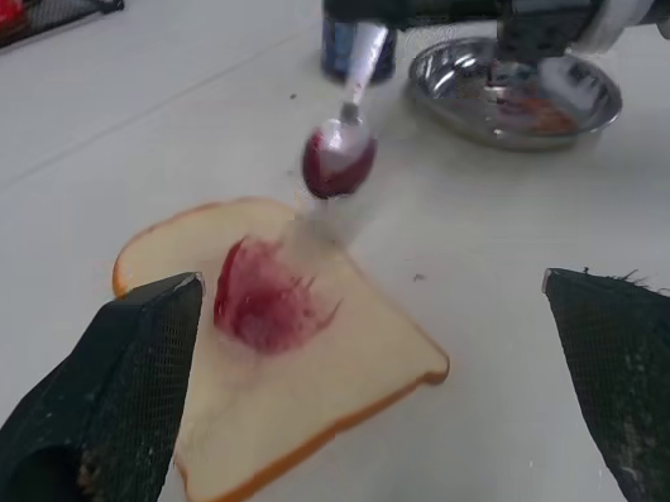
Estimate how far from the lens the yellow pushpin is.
There isn't a yellow pushpin in this view.
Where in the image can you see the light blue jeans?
I don't see any light blue jeans in this image.
Point to the bowl, then give the depth in mm.
(512, 104), 353 millimetres
